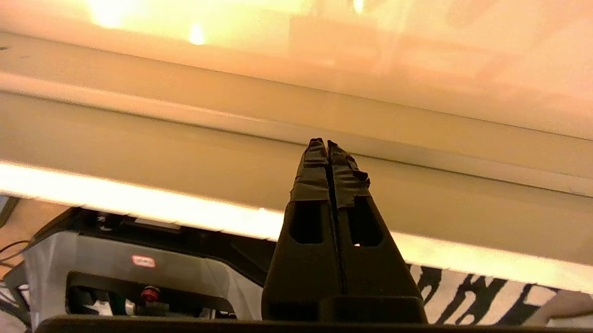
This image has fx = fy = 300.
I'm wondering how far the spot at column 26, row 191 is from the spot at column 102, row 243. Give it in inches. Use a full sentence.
The vector from the spot at column 102, row 243 to the spot at column 26, row 191 has a length of 7.6 inches.
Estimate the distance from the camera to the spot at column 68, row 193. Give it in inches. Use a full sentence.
The depth of the spot at column 68, row 193 is 10.1 inches.
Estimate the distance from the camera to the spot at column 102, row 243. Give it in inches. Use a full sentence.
In this image, the depth of the spot at column 102, row 243 is roughly 16.6 inches.
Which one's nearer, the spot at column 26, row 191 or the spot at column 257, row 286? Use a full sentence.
Between the spot at column 26, row 191 and the spot at column 257, row 286, the one that comes first in depth is the spot at column 26, row 191.
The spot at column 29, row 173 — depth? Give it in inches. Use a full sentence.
Measured from the camera, the spot at column 29, row 173 is 10.1 inches away.
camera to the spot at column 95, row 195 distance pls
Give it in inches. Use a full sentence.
Relative to the camera, the spot at column 95, row 195 sits at a depth of 10.1 inches.
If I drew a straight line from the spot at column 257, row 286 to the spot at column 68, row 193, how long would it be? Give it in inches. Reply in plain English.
Straight-line distance, the spot at column 257, row 286 to the spot at column 68, row 193: 10.8 inches.
